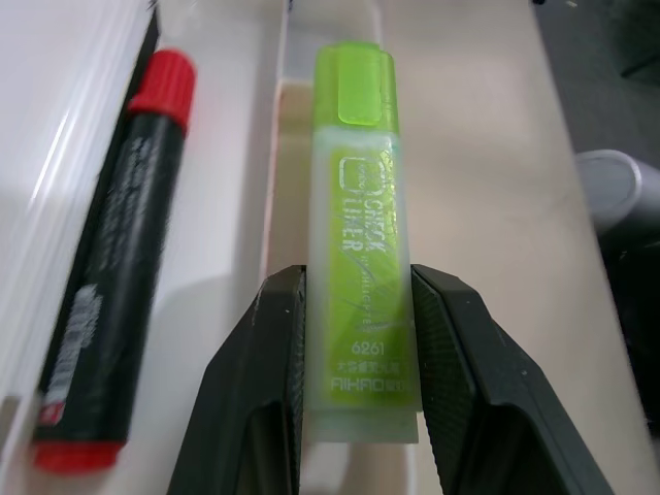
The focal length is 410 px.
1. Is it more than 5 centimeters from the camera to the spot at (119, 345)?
Yes
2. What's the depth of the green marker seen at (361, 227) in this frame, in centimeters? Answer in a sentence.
The green marker seen at (361, 227) has a depth from the camera of 9 centimeters.
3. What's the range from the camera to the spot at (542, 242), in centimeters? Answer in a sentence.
The range from the camera to the spot at (542, 242) is 16 centimeters.
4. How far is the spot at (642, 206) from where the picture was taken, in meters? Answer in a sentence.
The spot at (642, 206) lies at roughly 0.31 meters from the camera.
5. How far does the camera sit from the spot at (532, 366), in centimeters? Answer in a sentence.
The spot at (532, 366) has a depth from the camera of 6 centimeters.
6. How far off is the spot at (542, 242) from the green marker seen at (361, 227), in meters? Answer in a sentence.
The segment joining the green marker seen at (361, 227) and the spot at (542, 242) has a length of 0.10 meters.
